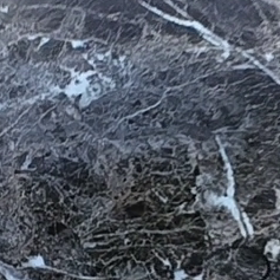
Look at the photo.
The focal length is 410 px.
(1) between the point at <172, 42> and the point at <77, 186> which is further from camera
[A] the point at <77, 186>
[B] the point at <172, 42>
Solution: [B] the point at <172, 42>
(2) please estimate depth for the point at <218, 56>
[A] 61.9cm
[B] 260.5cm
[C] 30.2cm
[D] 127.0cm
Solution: [C] 30.2cm
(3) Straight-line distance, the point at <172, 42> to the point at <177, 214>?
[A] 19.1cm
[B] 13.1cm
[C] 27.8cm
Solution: [B] 13.1cm
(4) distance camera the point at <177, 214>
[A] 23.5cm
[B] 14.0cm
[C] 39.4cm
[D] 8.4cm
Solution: [A] 23.5cm
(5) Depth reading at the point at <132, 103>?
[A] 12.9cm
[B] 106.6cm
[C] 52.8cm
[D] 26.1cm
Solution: [D] 26.1cm
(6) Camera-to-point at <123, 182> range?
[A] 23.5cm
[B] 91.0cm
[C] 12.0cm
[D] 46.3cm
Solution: [A] 23.5cm
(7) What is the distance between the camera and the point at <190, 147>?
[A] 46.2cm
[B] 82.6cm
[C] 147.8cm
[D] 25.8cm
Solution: [D] 25.8cm
